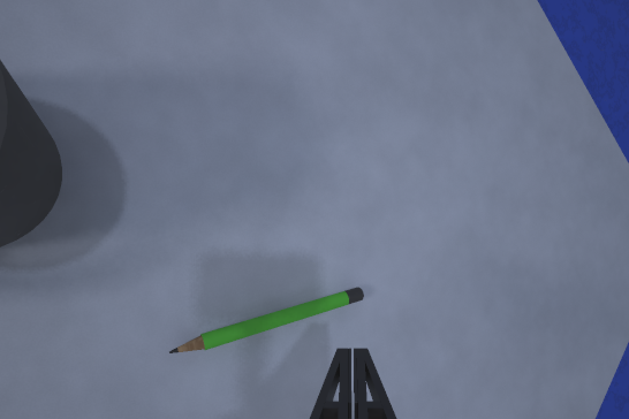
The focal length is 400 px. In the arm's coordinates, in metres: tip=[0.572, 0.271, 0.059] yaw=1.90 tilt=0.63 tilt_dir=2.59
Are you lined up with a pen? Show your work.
Pen: at (271, 321)
Spot straight below the gripper: (271, 318)
Gap right in the picture ≈ -0.001 m
Gap up in the picture ≈ -0.002 m
Picture right, in the arm's axes = (cos(yaw), sin(yaw)) = (cos(1.90), sin(1.90)) = (-0.323, 0.946)
Picture up, in the arm's axes = (-sin(yaw), cos(yaw)) = (-0.946, -0.323)
Move = gap right · picture right + gap up · picture up = -0.001 · (-0.323, 0.946) + (-0.002) · (-0.946, -0.323) = (0.002, 0.000) m
Target = tip + move = (0.572, 0.271) + (0.002, 0.000) = (0.574, 0.271) m
Distance to move = √(0.002² + 0.000²) = 0.002 m
Lined up (within 0.02 m)? 0.002 < 0.02, so yes
